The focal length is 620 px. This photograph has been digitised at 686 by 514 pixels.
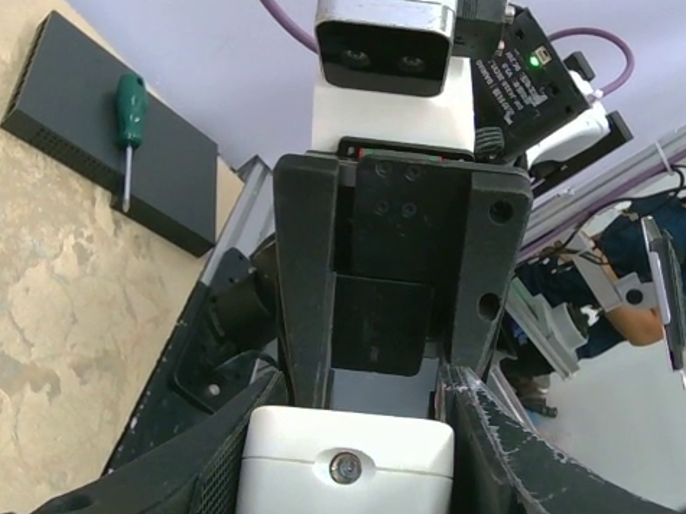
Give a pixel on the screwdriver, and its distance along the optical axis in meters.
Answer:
[129, 117], 0.581 meters

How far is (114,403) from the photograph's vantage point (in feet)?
1.51

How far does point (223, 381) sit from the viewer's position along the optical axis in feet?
1.77

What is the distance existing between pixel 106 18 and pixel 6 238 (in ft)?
1.24

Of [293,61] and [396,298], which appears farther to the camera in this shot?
[293,61]

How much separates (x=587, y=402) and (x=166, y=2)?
2768 millimetres

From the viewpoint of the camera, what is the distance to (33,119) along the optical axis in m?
0.52

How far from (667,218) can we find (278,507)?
62.85 inches

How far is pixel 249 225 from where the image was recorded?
0.73m

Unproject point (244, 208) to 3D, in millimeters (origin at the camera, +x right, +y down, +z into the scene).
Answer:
(-112, -56, 738)

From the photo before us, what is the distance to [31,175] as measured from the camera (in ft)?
1.68

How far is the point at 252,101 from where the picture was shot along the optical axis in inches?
30.80

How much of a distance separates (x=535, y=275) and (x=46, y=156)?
1.28 metres

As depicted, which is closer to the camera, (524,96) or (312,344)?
(312,344)

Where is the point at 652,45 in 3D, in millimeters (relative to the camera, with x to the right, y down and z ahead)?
(355, -243, 685)

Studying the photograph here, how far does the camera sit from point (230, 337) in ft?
1.82

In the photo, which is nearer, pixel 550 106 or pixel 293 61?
pixel 550 106

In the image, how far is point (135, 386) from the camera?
0.48 m
